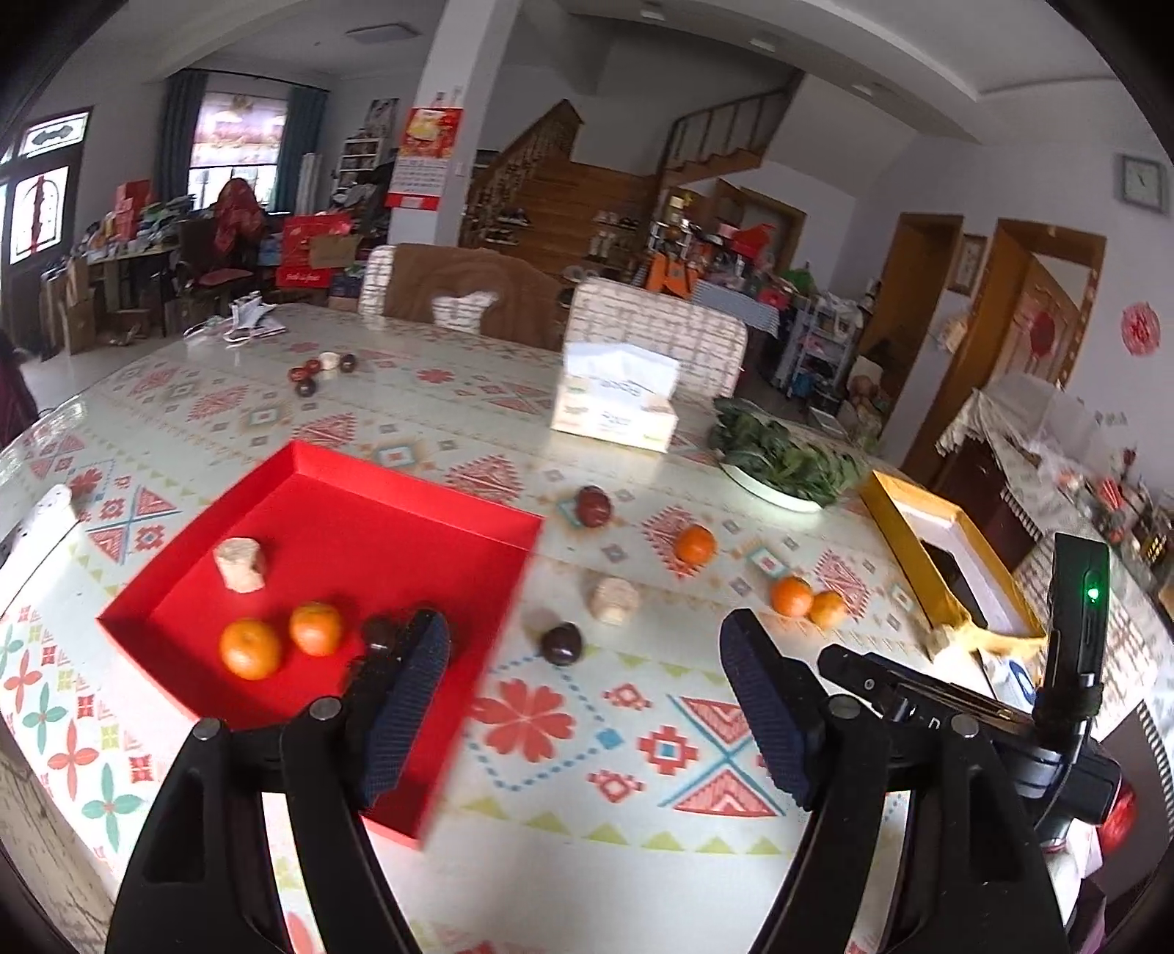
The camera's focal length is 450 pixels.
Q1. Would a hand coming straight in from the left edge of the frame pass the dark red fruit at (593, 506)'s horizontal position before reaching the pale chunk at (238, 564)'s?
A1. no

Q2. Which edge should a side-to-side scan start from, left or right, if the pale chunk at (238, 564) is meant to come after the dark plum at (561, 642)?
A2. right

